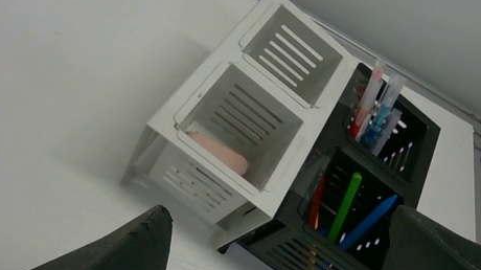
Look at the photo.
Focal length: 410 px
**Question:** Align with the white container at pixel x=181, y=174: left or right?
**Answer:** Left

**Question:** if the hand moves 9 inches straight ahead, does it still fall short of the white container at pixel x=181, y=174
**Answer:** No

